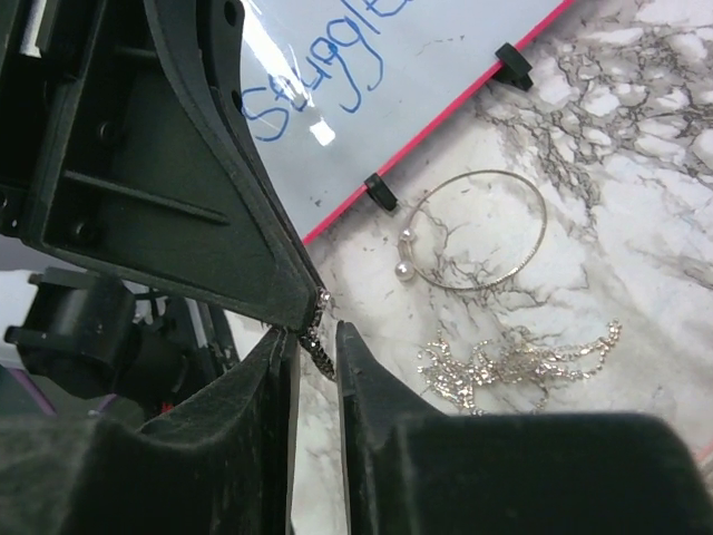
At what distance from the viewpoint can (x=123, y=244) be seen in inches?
5.57

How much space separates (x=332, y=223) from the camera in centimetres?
45.5

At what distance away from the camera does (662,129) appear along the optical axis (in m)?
0.335

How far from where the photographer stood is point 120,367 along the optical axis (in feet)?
1.238

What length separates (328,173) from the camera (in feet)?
1.361

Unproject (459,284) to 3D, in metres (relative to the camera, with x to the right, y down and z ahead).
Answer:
(0.074, 0.013, 0.354)

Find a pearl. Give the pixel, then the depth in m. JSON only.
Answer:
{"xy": [475, 229], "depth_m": 0.372}

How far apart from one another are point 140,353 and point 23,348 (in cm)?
9.2

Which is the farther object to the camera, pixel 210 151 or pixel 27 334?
pixel 27 334

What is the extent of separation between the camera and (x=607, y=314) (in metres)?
0.293

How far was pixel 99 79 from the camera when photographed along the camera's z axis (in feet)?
0.432

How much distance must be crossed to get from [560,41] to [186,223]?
408 mm

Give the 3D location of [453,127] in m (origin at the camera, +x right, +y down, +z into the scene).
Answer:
(0.087, -0.125, 0.438)

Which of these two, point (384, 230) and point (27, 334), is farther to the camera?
point (384, 230)

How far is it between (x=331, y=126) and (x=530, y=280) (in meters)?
0.205

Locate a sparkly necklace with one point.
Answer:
(516, 357)

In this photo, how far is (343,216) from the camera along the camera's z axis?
1.486 ft

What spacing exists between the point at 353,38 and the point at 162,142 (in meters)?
0.309

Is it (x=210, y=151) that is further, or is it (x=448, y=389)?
(x=448, y=389)
